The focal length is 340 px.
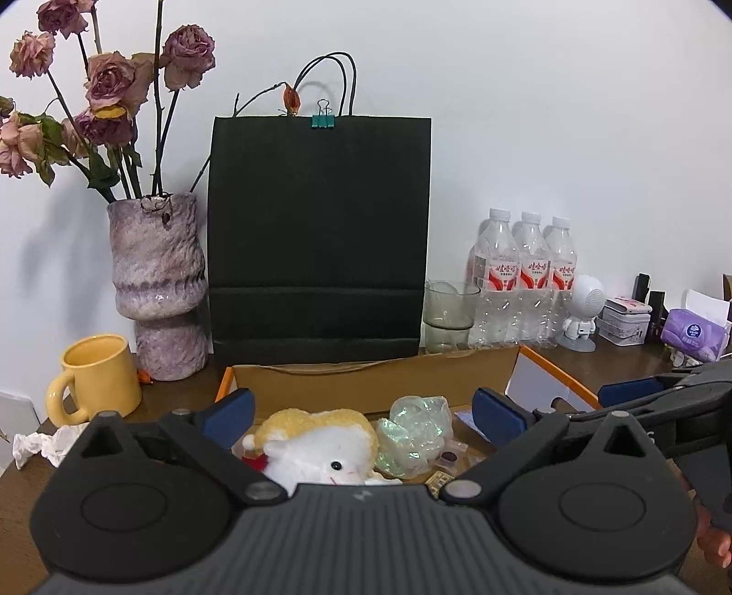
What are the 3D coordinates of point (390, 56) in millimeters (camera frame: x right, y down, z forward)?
(38, -371, 406)

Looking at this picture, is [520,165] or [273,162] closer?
[273,162]

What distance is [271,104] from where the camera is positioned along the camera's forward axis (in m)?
0.399

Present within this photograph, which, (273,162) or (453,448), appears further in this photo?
(273,162)

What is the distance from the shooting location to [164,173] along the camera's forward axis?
41.6 centimetres

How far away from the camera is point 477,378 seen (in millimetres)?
373

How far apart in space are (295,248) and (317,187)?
7.3 cm

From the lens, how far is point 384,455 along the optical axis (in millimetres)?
260

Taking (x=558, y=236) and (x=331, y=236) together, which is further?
(x=558, y=236)

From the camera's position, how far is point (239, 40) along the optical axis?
0.366 meters

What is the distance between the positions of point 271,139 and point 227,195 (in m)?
0.080

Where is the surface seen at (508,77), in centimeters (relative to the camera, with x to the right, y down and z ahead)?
(23.8, -37.7, 43.1)

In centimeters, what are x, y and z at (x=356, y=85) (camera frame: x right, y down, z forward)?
(-1.1, -31.8, 41.7)

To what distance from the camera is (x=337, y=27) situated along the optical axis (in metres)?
0.380

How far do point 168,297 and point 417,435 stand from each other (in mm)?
315

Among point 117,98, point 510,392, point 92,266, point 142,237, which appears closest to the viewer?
point 117,98

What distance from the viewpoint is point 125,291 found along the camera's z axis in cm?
34.4

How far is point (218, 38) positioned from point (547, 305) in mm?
679

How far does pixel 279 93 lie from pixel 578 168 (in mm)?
517

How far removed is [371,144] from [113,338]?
1.282 feet

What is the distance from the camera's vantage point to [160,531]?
0.134 feet

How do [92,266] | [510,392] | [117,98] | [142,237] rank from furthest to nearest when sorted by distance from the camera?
1. [92,266]
2. [510,392]
3. [142,237]
4. [117,98]

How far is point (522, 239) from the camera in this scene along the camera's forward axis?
1.615ft
